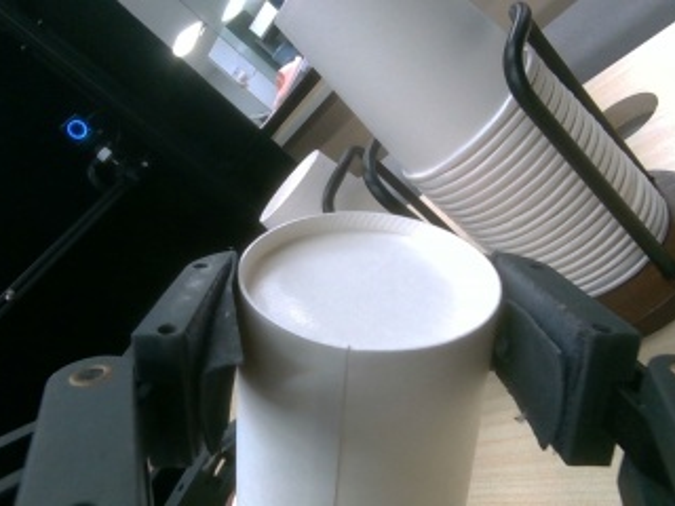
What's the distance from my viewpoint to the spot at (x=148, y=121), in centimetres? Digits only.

133.2

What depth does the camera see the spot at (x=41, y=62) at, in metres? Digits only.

1.276

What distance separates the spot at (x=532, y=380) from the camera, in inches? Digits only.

3.2

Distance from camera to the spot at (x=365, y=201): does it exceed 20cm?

Yes.

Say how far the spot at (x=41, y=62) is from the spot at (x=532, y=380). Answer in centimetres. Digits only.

159.0

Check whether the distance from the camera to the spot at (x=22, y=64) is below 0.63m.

No.

